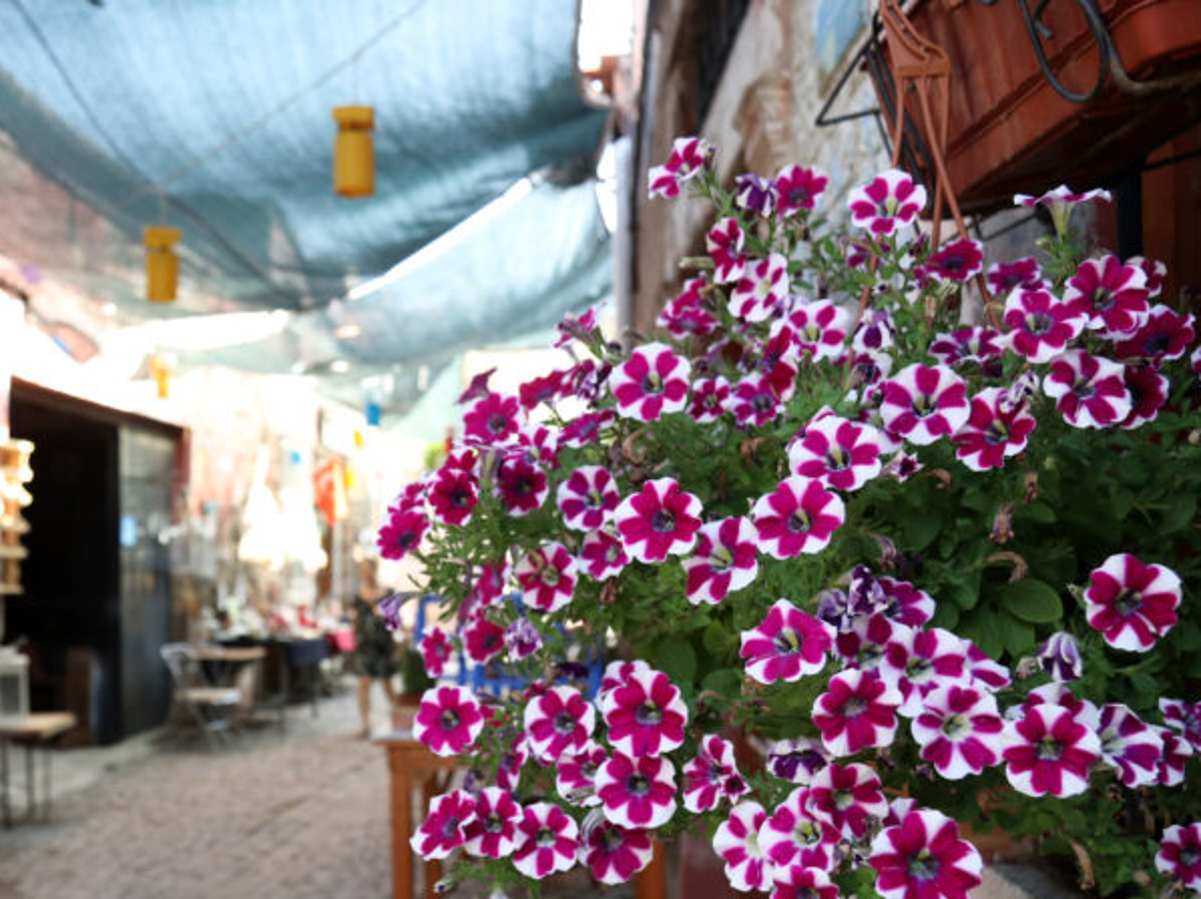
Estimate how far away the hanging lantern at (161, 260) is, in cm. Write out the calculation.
Endpoints: (162, 226), (159, 304)
Real size ≈ 32.6 cm
Size in the image = √((162 - 159)² + (304 - 226)²) = 78 px
Focal length ≈ 1320 px
Distance from the camera = focal length × real size / size in the image = 1320 × 32.6 / 78 = 551.7 cm
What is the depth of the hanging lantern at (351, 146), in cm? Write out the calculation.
Endpoints: (354, 104), (354, 198)
Real size ≈ 32.5 cm
Size in the image = 198 - 104 = 94 px
Distance from the camera = focal length × real size / size in the image = 1320 × 32.5 / 94 = 456.4 cm
